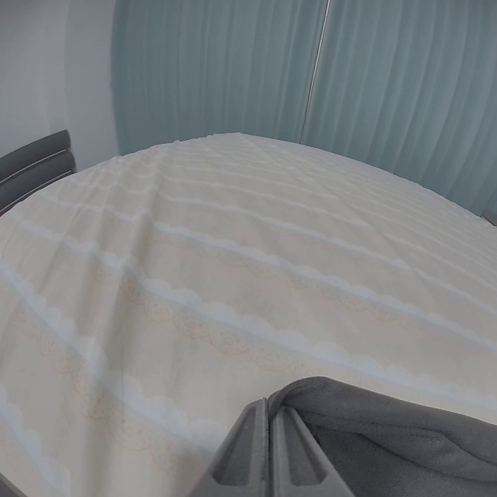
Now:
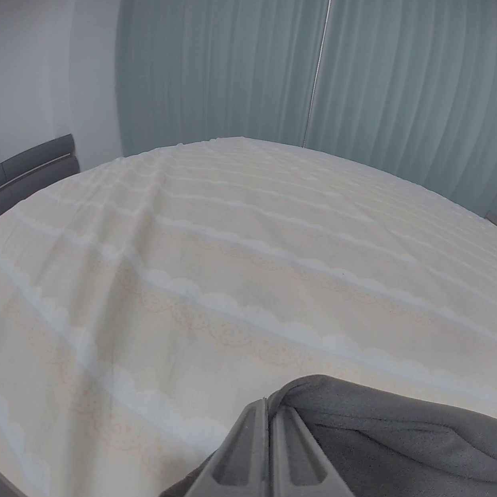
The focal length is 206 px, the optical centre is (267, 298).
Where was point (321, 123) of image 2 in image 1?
[318, 119]
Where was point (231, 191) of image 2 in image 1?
[228, 195]
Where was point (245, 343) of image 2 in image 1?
[243, 351]
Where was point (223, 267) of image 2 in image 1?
[221, 276]
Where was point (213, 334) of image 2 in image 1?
[213, 343]
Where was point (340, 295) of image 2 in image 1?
[332, 303]
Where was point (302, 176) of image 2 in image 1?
[299, 177]
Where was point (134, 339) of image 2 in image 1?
[140, 348]
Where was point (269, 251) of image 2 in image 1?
[265, 259]
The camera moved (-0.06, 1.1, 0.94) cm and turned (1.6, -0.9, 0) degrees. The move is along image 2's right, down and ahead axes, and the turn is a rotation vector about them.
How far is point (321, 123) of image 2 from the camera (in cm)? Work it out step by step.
Same point in image 1: (318, 119)
Lens distortion: too large to triangulate
Depth ≈ 96.7 cm
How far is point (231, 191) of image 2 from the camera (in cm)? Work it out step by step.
Same point in image 1: (228, 195)
Lens distortion: too large to triangulate
Depth ≈ 27.6 cm
